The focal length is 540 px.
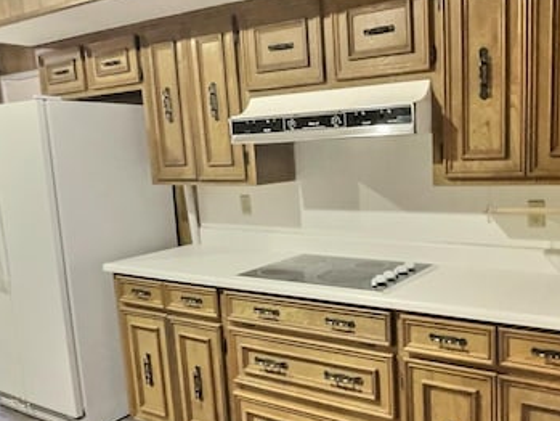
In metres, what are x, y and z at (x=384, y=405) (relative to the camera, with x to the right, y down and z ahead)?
(0.41, 0.77, 2.07)

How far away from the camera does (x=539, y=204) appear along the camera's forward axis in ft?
7.03

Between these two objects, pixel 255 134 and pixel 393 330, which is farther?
pixel 255 134

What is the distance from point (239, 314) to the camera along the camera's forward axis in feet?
8.22

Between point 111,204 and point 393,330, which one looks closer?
point 393,330

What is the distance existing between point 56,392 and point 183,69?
6.21 ft

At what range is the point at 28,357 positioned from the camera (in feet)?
10.9

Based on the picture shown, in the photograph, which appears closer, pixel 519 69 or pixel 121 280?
pixel 519 69

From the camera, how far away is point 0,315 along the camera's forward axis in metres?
3.44

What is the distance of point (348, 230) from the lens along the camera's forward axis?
2.78 meters

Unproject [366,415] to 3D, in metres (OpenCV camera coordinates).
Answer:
(0.35, 0.83, 2.13)

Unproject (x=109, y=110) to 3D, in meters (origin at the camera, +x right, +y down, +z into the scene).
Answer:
(-0.90, -0.54, 3.19)

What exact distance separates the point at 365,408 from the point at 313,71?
1457 millimetres

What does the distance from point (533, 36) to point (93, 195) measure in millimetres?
2349

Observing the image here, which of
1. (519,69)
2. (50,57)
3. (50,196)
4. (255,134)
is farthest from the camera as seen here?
(50,57)

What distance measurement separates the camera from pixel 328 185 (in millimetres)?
2826

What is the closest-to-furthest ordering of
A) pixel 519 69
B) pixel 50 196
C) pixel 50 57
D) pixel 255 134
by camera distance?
pixel 519 69, pixel 255 134, pixel 50 196, pixel 50 57

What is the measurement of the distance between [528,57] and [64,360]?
274 cm

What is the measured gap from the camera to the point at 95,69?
3346 mm

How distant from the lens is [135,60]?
3.13 metres

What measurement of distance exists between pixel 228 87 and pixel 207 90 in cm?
14

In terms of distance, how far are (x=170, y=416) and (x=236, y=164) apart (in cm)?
136

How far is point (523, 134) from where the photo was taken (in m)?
1.90
